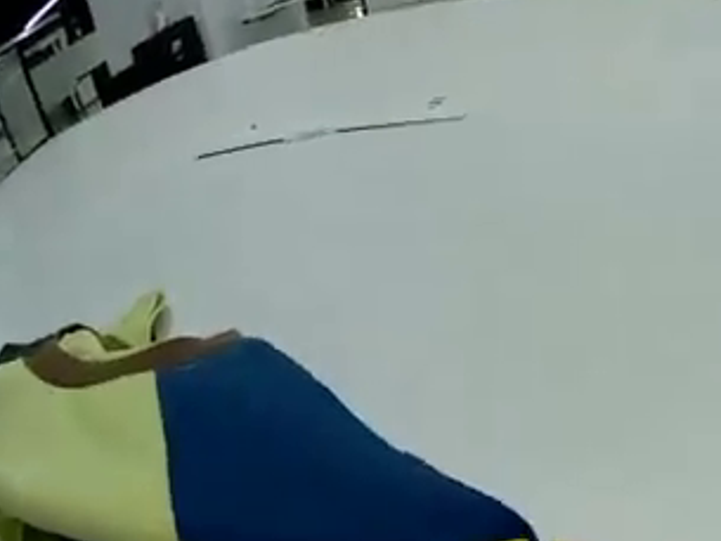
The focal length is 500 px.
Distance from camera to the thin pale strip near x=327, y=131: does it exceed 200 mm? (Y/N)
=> Y
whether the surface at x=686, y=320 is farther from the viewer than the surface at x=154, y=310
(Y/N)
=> N
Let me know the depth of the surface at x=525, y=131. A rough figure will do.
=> 305 mm
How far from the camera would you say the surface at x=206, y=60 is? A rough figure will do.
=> 2498 mm
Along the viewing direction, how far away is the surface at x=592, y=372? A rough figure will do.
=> 151 mm
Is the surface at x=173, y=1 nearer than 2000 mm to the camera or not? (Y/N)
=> N
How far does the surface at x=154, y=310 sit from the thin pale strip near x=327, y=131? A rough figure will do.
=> 215 mm
